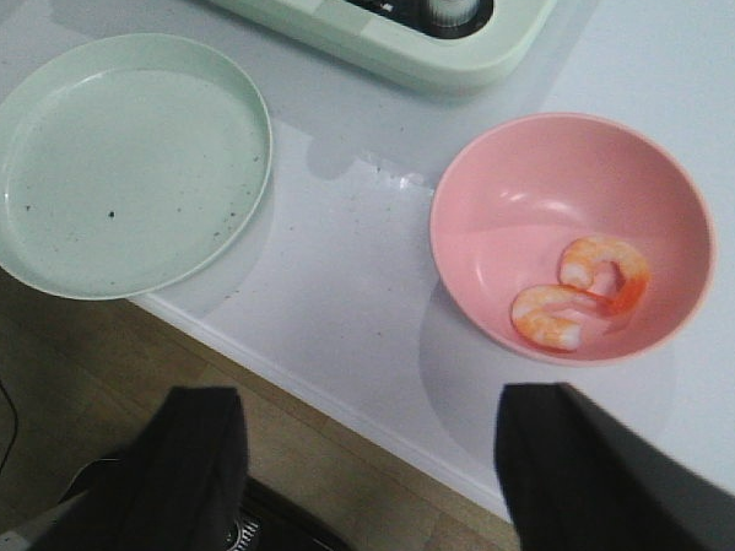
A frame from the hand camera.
Find the distance between the point at (486, 306) and the camera.
A) 24.8in
B) 13.1in
B) 13.1in
Find the distance between the point at (70, 406) and the camera.
A) 26.0in
B) 44.7in
C) 15.1in
D) 76.9in
B) 44.7in
Find the distance between the point at (71, 427) and the camera.
A) 44.2in
B) 21.9in
A) 44.2in
Find the distance between the point at (275, 543) and the camera.
A) 36.9in
B) 71.4in
A) 36.9in
